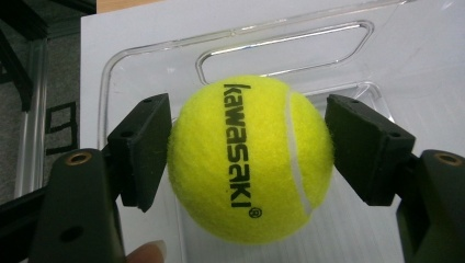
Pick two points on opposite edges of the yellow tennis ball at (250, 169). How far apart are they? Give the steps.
Real size ≈ 5.3 cm
Edge pixels: (250, 76), (250, 242)
Size in pixels = 242 - 76 = 166 px
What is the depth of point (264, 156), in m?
0.064
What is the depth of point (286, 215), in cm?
6.9
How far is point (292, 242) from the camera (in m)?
0.140
